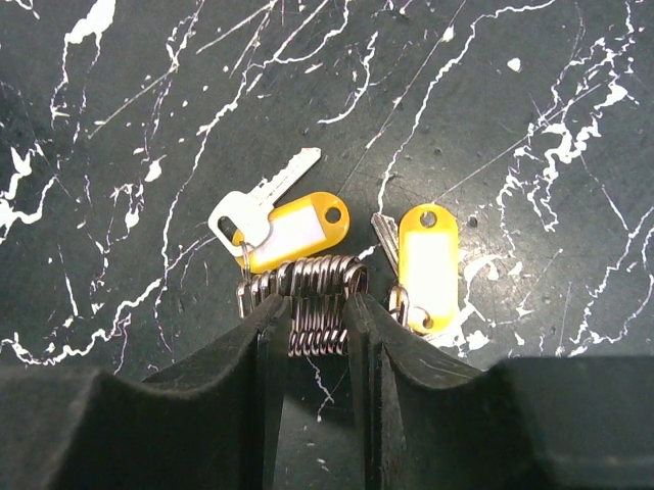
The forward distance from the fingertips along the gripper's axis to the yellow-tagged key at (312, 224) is 2.5 centimetres.
